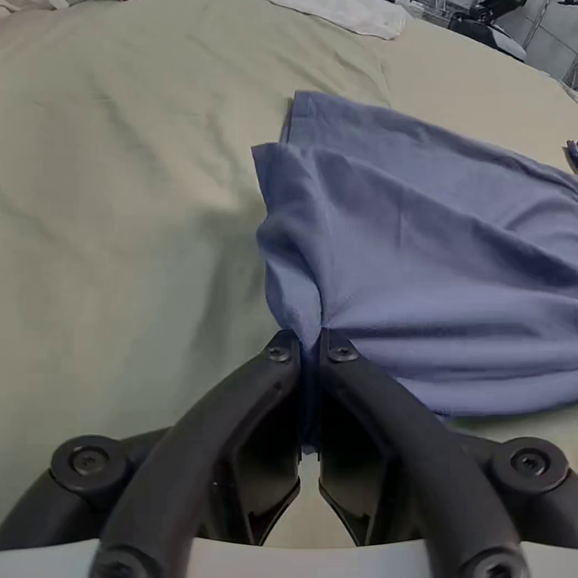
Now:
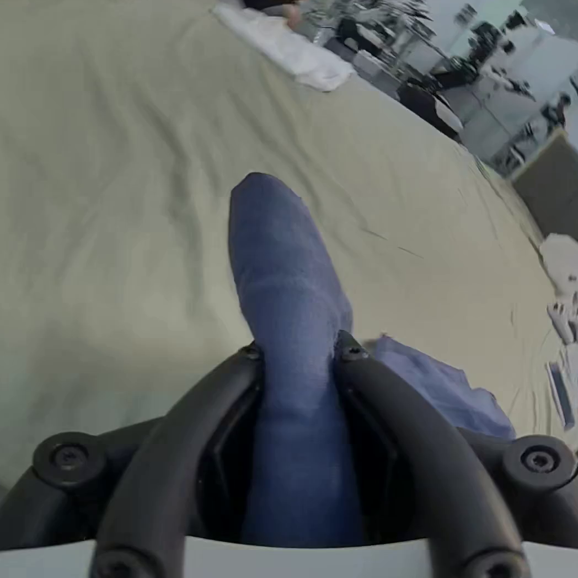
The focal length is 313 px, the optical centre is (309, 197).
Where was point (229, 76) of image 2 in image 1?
[275, 45]
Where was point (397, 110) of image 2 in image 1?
[470, 43]
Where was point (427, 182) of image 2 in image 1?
[534, 120]
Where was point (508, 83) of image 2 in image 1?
out of view
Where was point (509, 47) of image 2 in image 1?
out of view
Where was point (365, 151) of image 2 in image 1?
[463, 97]
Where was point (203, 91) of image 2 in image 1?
[249, 69]
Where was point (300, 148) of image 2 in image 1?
[392, 109]
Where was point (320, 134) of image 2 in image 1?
[406, 87]
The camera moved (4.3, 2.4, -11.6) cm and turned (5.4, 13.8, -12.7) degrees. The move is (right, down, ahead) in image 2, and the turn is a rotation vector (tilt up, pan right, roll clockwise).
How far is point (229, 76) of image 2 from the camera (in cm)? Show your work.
Match in image 1: (275, 45)
Lens distortion: too large to triangulate
Depth ≈ 55.7 cm
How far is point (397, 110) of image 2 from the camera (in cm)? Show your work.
Match in image 1: (470, 43)
Lens distortion: too large to triangulate
Depth ≈ 101.2 cm
